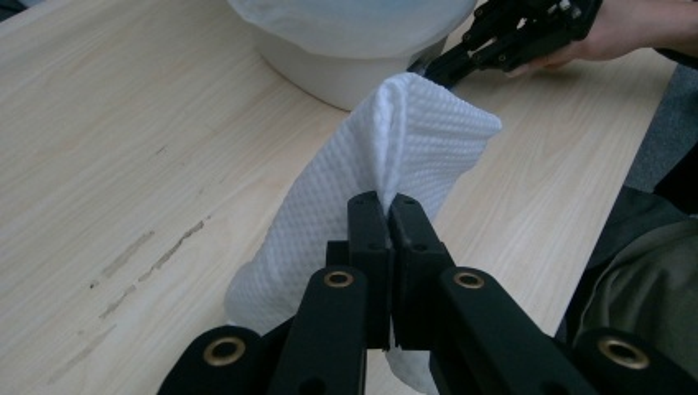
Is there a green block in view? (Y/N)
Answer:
N
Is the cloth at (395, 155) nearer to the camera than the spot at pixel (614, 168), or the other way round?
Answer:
cloth at (395, 155)
